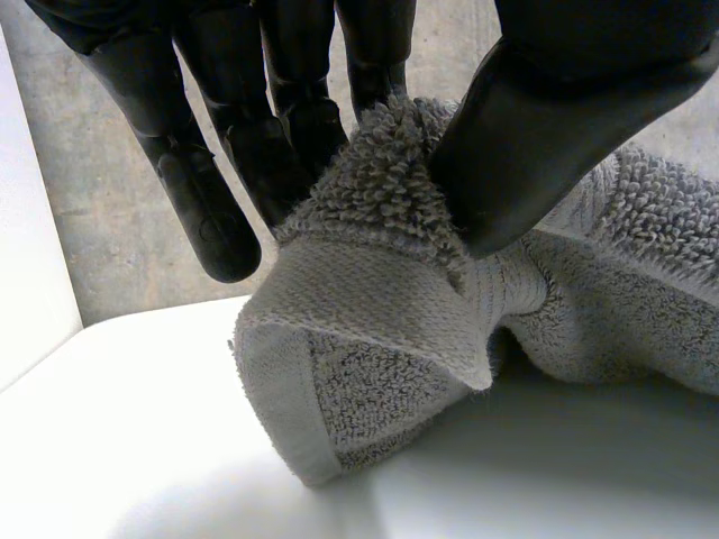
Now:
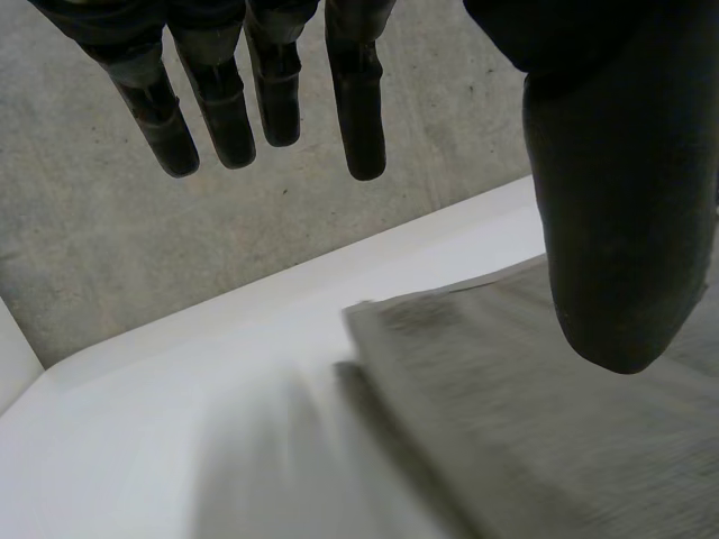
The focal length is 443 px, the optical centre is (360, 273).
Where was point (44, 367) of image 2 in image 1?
[83, 325]
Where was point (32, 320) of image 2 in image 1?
[83, 277]
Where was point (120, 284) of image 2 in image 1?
[172, 261]
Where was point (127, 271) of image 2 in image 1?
[181, 249]
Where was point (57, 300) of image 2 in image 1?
[111, 263]
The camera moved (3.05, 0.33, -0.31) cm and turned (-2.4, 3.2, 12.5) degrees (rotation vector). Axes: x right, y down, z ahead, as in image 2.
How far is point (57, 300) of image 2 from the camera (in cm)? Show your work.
Same point in image 1: (111, 263)
Lens distortion: small
Without the rotation = (111, 263) rotated by (2.4, -3.2, -12.5) degrees = (80, 303)
Parallax in x = 80 − 57 = 23 px
Pixels from centre = 80 − 360 = -280 px
Depth = (focal length × move right − pixels from centre × move ahead) ÷ parallax = (443 × 3.05 − (-280) × (-0.31)) ÷ 23 = (1351.15 − 86.8) ÷ 23 = 1264.35 ÷ 23 = 55.0 cm
